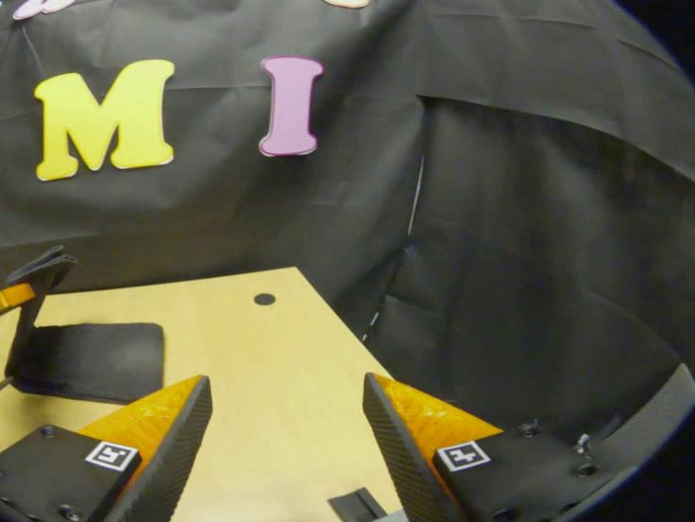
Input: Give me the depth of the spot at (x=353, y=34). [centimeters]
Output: Roughly 65.9 cm from the viewpoint.
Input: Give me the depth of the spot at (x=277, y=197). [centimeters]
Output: Roughly 79.0 cm from the viewpoint.
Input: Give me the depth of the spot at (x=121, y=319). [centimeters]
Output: Roughly 54.9 cm from the viewpoint.
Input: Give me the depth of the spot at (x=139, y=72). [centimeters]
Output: Roughly 44.0 cm from the viewpoint.
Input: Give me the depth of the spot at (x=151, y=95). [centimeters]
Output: Roughly 48.7 cm from the viewpoint.
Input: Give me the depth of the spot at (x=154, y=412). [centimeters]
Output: Roughly 9.0 cm from the viewpoint.
